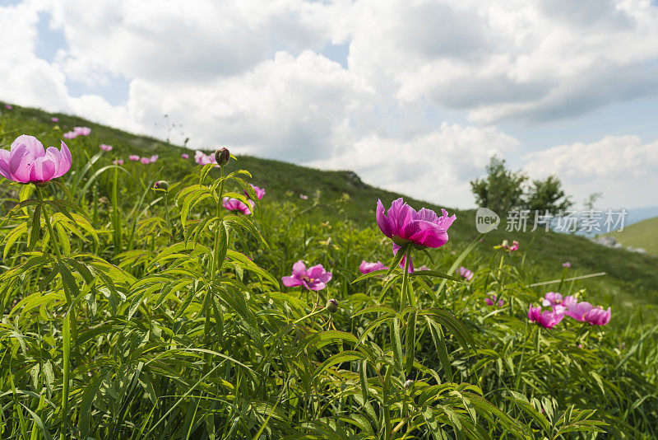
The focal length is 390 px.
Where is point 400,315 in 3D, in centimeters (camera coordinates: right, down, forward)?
(17, 23, 92)

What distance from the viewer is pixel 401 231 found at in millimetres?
996

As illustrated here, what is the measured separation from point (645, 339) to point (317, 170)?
15008mm

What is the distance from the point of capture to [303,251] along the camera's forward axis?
9.52ft

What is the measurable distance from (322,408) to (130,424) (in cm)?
59

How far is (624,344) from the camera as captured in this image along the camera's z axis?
3.06 metres

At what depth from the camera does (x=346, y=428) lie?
1.06m

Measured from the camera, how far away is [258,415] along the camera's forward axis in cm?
106

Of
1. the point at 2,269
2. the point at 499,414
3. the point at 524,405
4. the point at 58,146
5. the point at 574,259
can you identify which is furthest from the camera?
the point at 574,259

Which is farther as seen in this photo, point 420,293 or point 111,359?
point 420,293

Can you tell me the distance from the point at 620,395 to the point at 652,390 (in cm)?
56

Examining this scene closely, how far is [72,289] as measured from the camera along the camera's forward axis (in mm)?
967

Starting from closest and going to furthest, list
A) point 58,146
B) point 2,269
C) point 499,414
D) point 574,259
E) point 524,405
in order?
1. point 499,414
2. point 524,405
3. point 2,269
4. point 58,146
5. point 574,259

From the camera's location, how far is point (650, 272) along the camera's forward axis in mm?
13703

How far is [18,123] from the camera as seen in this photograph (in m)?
5.47

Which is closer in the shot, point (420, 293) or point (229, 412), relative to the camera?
point (229, 412)

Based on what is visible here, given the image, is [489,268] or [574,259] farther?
[574,259]

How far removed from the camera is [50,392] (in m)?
1.08

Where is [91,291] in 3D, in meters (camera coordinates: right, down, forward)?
(-0.67, 0.20, 1.09)

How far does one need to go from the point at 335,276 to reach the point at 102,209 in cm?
193

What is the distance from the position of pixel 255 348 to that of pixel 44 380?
65 cm

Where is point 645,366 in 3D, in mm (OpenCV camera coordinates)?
(2052, 947, 2508)

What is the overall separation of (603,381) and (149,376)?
1.98 meters
